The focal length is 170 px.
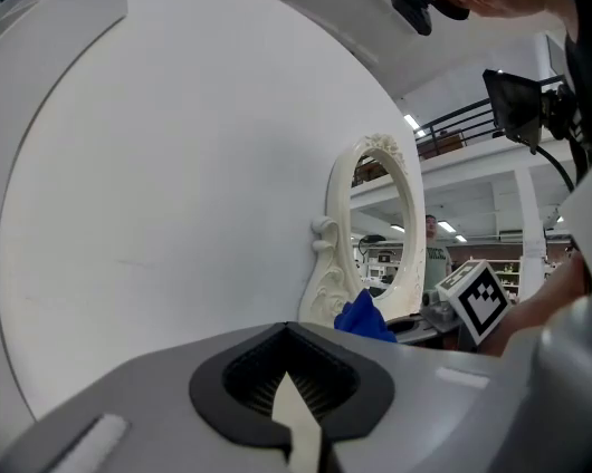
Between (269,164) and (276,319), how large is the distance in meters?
0.391

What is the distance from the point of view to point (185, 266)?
0.989ft

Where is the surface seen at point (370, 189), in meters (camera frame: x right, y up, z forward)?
(1.562, 1.000, 3.362)

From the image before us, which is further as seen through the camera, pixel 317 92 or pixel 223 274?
pixel 317 92

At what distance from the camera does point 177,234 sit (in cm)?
29.7

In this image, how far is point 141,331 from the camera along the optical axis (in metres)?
0.236

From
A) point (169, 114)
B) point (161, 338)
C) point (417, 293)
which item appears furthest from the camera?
point (417, 293)

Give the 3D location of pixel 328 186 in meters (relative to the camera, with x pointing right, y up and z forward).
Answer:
(0.098, 0.148, 0.489)

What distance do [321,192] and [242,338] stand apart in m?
0.455

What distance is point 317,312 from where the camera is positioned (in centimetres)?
40.1

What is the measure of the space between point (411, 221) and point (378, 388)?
2.786ft

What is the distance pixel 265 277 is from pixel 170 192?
28.2cm

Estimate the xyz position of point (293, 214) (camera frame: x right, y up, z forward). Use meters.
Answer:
(-0.007, 0.056, 0.433)

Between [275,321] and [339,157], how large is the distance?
517 millimetres

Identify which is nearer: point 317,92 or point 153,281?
point 153,281

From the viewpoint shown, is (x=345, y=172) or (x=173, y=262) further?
(x=345, y=172)

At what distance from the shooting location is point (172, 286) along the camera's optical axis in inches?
11.18

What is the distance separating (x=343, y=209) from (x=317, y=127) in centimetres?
28.8

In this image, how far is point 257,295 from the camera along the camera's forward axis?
372mm

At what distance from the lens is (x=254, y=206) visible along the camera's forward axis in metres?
0.383

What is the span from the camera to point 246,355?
0.213 ft

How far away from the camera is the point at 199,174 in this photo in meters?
0.325

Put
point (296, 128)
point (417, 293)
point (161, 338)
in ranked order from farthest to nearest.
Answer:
point (417, 293)
point (296, 128)
point (161, 338)
